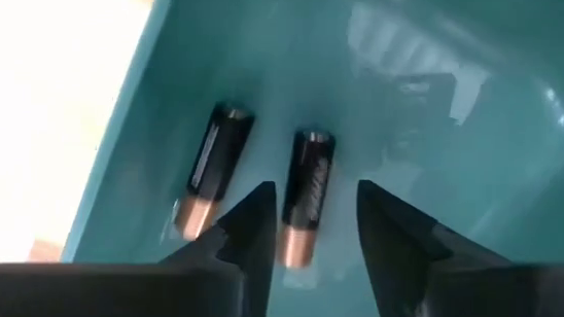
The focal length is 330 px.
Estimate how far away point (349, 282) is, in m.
0.139
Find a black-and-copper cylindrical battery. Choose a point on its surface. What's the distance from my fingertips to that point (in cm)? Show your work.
Where the fingertips would meet: pixel (314, 198), depth: about 10.9 cm
Black-and-copper cylindrical battery: pixel (313, 149), depth: about 10.9 cm
Forward = object depth - fingertip depth = 10.9 - 10.9 = 0.0 cm
Right of the fingertips: about 0.0 cm
Down from the fingertips: about -1.6 cm
Distance = sqrt(forward^2 + right^2 + down^2) = sqrt(0.0^2 + 0.0^2 + (-1.6)^2) = 1.6 cm
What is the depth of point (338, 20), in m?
0.106
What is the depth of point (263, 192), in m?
0.094
